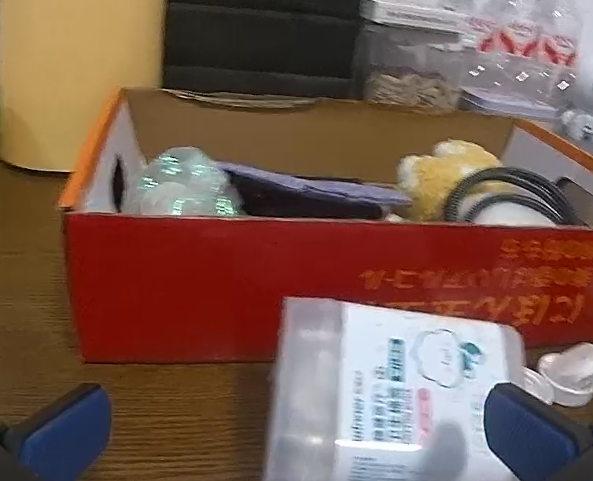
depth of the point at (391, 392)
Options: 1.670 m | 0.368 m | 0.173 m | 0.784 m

0.173 m

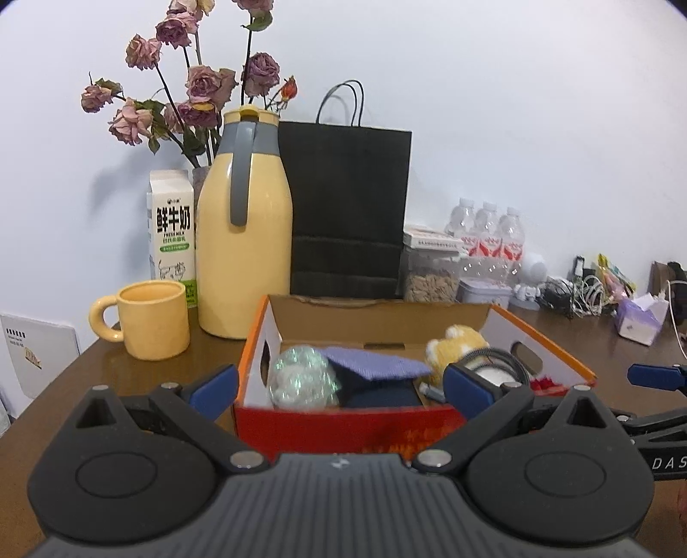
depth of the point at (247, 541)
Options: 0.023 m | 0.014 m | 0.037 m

0.037 m

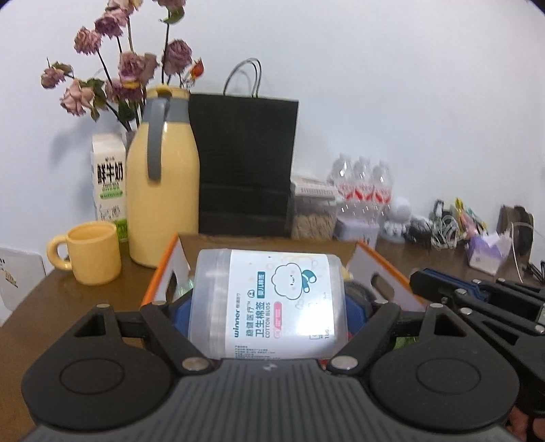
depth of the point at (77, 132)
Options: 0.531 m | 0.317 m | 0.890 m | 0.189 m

0.531 m

